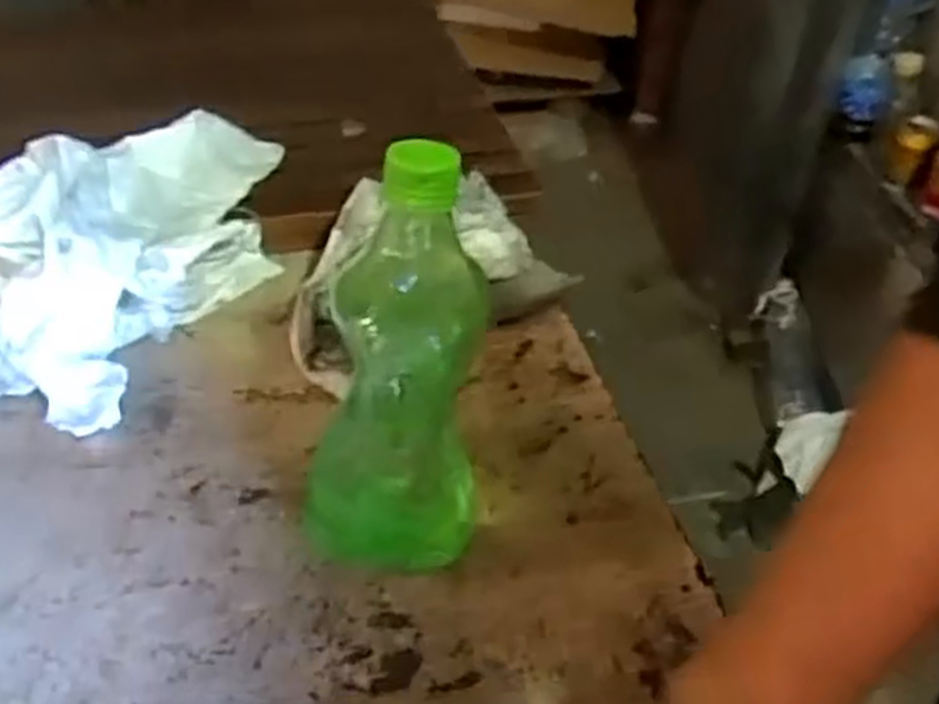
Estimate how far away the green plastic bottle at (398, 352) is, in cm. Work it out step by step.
Edge pixels: (412, 139), (387, 568)
Actual span ≈ 18.8 cm
Apparent span = √((412 - 387)² + (568 - 139)²) = 430 px
Focal length ≈ 1010 px
Distance = focal length · actual span / apparent span = 1010 · 18.8 / 430 = 44.2 cm
